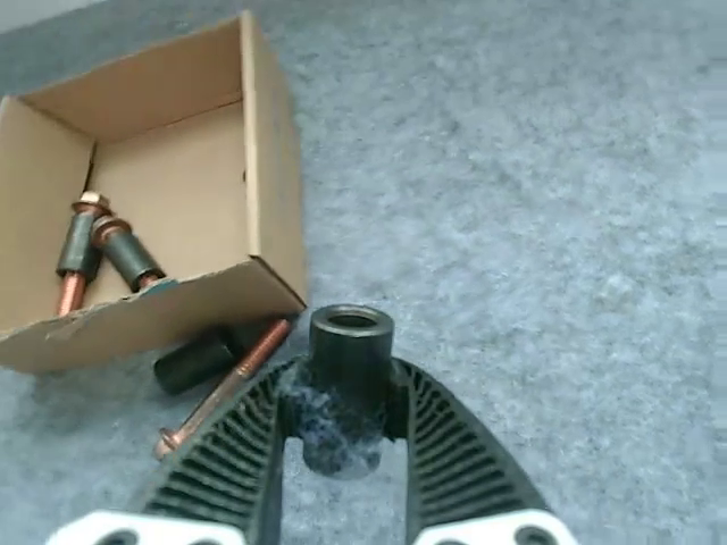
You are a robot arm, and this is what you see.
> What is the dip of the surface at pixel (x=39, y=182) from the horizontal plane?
approximately 73 degrees
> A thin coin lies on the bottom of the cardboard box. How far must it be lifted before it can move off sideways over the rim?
approximately 0.050 meters
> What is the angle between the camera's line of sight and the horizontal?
approximately 57 degrees
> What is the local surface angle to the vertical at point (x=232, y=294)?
approximately 2 degrees
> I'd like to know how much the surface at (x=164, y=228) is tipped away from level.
approximately 1 degree
